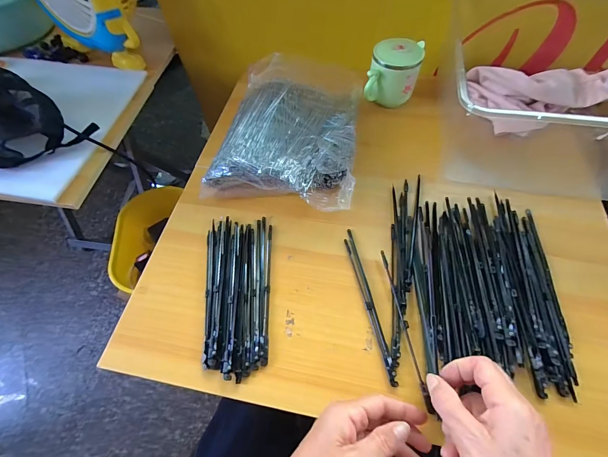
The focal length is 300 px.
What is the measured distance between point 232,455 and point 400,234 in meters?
0.33

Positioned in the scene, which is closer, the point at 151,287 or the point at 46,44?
the point at 151,287

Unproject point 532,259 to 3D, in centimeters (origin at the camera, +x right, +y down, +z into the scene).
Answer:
(27.9, 3.8, 36.2)

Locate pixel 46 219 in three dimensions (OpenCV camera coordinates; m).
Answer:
(-0.945, -0.033, 1.089)

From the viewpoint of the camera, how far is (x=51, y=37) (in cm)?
66.0

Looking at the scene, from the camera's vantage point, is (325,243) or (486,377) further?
(325,243)

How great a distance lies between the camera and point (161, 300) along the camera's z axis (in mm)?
369

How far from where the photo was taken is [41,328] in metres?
0.87

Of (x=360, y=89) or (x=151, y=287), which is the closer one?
(x=151, y=287)

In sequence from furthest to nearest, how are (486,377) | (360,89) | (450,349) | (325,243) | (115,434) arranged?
(115,434), (360,89), (325,243), (450,349), (486,377)

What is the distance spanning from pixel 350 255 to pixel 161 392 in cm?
71.1

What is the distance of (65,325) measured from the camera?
2.810 ft

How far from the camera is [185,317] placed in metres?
0.36

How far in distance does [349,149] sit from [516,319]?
0.29 meters

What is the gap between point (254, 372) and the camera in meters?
0.32

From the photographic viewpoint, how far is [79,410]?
0.76 meters

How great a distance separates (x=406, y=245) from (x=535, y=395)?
19.7 cm

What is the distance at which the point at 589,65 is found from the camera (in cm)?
50.2

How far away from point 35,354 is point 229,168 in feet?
2.95

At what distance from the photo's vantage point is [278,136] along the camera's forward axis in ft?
1.36

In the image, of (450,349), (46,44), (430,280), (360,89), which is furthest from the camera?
(46,44)

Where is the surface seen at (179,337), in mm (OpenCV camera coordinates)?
(-146, 128, 348)

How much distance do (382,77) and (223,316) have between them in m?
0.43
